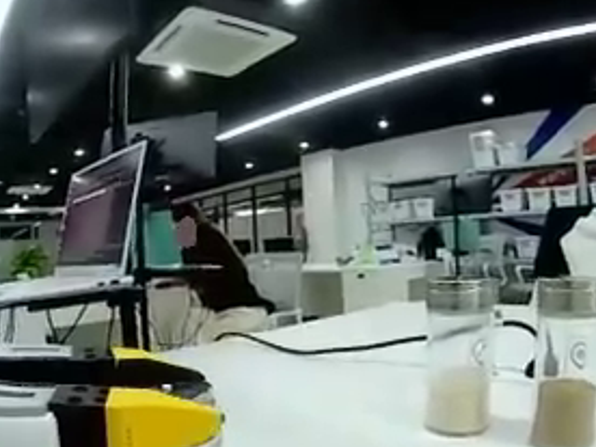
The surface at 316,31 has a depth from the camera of 12 feet.
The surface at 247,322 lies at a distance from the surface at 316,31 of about 9 feet.
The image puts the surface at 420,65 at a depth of 13 feet.
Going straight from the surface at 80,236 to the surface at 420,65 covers 12 feet.
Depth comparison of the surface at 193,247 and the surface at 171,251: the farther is the surface at 193,247.
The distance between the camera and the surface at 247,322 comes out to 7 feet.
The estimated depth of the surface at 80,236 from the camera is 3 feet.
